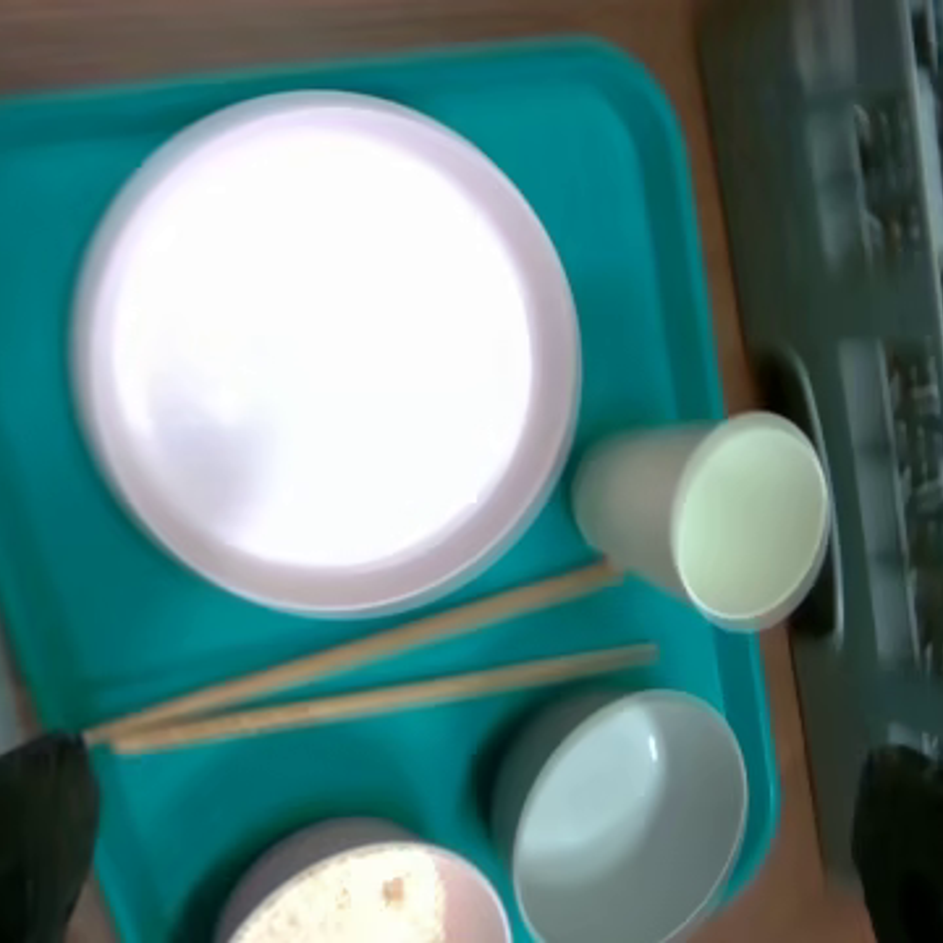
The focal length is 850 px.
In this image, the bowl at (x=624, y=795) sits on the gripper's right.
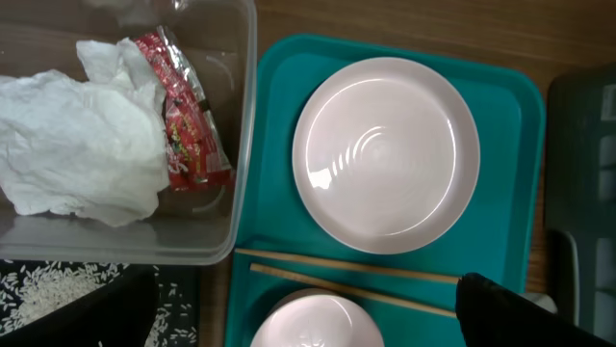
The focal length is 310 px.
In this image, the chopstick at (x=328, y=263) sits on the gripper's right.
